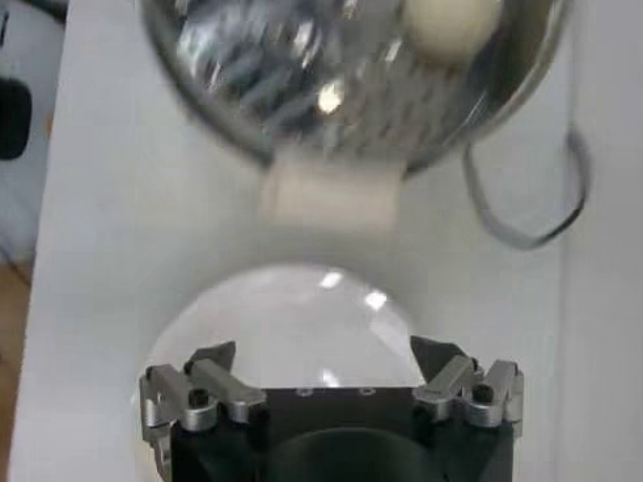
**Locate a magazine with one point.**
I can't tell, because I don't see any magazine.

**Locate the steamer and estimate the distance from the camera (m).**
column 278, row 92, 0.324 m

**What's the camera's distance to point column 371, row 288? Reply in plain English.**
The z-distance from the camera to point column 371, row 288 is 0.456 m.

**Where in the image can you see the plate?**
column 278, row 316

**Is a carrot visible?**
no

